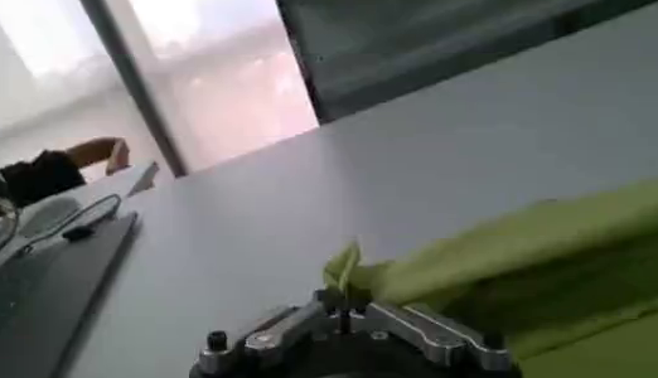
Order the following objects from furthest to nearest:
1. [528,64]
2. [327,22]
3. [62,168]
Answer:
[62,168], [327,22], [528,64]

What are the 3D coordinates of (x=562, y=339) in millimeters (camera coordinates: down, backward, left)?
(76, -211, -118)

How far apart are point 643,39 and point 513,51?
3.534 feet

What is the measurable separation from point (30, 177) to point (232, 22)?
97.7 cm

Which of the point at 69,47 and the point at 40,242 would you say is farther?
the point at 69,47

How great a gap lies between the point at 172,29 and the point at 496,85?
1444 mm

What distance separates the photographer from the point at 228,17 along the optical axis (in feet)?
5.291

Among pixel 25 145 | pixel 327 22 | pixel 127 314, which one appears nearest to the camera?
pixel 127 314

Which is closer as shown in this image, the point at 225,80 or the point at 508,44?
the point at 508,44

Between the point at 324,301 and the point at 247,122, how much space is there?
1.690 meters

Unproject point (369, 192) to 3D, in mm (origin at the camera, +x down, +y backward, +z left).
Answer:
(3, -428, -41)

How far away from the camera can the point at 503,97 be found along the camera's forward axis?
525 mm

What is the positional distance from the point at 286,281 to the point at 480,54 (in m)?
1.435

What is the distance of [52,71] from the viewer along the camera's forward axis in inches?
66.39

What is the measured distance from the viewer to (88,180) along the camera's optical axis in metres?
1.779

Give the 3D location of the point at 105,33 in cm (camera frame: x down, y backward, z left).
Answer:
(-61.7, -161.8, 88.9)

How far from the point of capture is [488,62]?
1541mm

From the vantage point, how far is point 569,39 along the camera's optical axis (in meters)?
0.636

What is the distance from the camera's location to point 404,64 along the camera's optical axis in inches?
46.20

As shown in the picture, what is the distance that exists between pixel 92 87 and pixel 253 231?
5.421 feet

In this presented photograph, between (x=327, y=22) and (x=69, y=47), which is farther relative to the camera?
(x=69, y=47)

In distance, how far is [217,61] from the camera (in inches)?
66.32

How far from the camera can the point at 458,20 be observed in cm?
134.2
